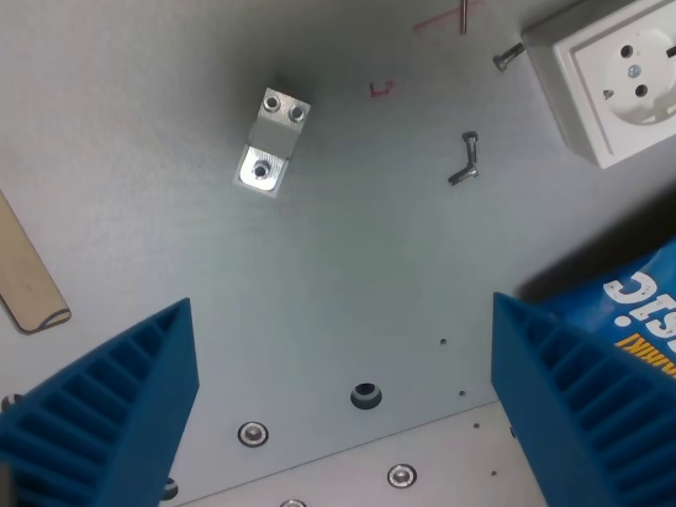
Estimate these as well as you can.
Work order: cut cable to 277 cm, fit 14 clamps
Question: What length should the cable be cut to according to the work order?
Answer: 277 cm

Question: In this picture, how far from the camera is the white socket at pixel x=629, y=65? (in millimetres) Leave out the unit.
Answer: 397

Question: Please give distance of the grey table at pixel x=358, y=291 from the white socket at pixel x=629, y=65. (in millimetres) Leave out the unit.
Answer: 210

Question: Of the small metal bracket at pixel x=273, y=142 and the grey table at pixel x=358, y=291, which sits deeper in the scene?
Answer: grey table

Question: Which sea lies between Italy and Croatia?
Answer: The Adriatic Sea

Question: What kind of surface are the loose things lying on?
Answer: They are lying on a smooth grey surface with some holes near one edge.

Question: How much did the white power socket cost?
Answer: I can't tell its price from the photo.

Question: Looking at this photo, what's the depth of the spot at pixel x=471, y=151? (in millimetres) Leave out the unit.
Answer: 451

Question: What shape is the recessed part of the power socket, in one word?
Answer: Round

